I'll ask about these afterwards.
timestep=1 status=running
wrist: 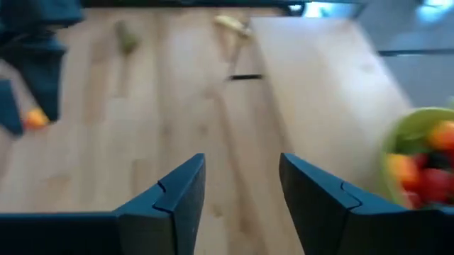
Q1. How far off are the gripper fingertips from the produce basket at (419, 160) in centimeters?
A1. Distance is 19.7 cm.

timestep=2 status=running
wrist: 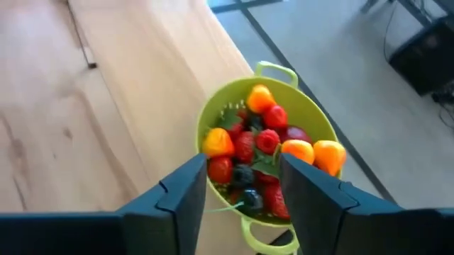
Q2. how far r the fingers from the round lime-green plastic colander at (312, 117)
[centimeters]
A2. Something like 18.1 cm.

